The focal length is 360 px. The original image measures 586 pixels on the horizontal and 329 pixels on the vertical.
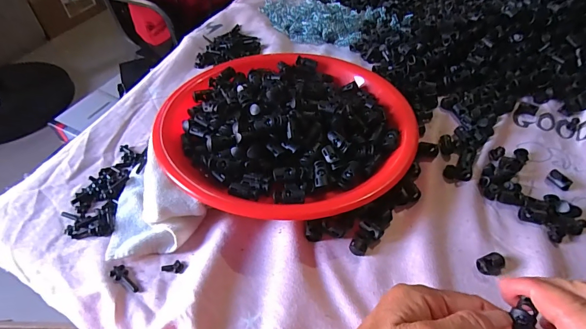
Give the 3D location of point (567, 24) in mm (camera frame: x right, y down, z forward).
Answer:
(337, -172, 438)

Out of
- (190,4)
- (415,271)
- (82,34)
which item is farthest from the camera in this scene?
(82,34)

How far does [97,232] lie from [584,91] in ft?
1.75

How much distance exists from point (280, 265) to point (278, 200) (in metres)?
0.05

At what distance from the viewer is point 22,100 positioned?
1.19 m

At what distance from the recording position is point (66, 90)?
1.34 m

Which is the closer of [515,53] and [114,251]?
[114,251]

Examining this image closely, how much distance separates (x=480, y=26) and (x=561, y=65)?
4.08 inches

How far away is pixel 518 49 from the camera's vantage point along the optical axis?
439 millimetres

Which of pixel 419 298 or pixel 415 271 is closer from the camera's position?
pixel 419 298

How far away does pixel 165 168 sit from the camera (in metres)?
0.32

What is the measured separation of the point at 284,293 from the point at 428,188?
170mm

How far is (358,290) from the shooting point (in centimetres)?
28.1

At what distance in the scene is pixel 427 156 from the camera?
1.183 ft

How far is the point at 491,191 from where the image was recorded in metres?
0.33

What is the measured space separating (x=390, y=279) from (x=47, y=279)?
0.28 metres

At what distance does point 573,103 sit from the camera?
0.41 m

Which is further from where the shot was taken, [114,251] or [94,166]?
[94,166]

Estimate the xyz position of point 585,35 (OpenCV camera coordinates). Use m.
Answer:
(0.354, -0.156, 0.433)

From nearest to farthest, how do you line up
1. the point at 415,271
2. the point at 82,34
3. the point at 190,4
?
1. the point at 415,271
2. the point at 190,4
3. the point at 82,34

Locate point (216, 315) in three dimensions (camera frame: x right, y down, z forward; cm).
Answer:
(-5.7, 11.3, 26.7)

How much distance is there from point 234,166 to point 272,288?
11.3 centimetres

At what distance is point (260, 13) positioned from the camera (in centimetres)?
54.9
